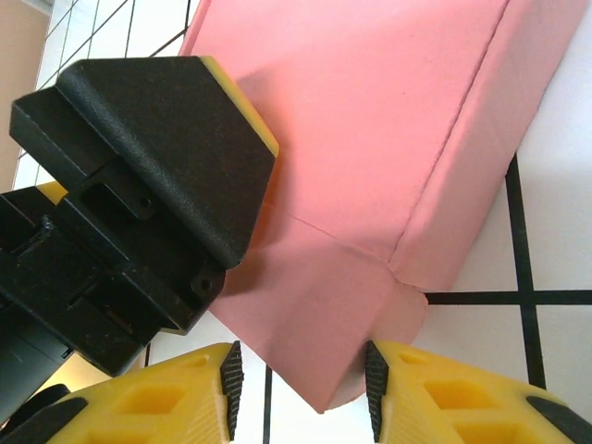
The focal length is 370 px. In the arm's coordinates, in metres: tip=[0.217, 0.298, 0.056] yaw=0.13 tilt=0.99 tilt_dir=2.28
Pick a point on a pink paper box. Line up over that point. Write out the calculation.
Pink paper box: at (398, 104)
Where the gripper would land: (318, 359)
Gap right in the image ≈ 0.031 m
Gap up in the image ≈ 0.063 m
Image right, in the arm's axes = (cos(yaw), sin(yaw)) = (cos(0.13), sin(0.13)) = (0.992, 0.130)
Image up, in the arm's axes = (-sin(yaw), cos(yaw)) = (-0.130, 0.992)
Move = gap right × image right + gap up × image up = 0.031 × (0.992, 0.130) + 0.063 × (-0.130, 0.992) = (0.023, 0.067) m
Target = tip + move = (0.217, 0.298) + (0.023, 0.067) = (0.240, 0.365) m
Distance to move = √(0.023² + 0.067²) = 0.071 m
Lined up before moving (within 0.02 m)? 0.071 ≥ 0.02, so no
